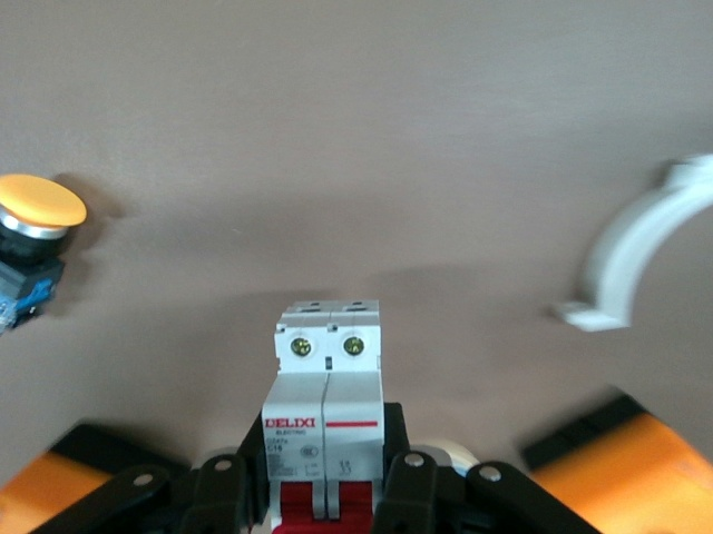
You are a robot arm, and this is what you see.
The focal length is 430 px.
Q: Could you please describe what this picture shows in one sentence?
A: A black and orange gripper holds a white DELIXI circuit breaker above a plain greyish-brown surface, with a yellow push button on the left and a curved white piece on the right.
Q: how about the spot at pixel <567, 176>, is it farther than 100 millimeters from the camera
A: yes
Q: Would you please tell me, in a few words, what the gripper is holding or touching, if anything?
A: A white circuit breaker
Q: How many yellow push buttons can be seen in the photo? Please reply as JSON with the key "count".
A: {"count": 1}
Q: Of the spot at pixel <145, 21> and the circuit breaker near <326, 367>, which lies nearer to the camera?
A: the circuit breaker near <326, 367>
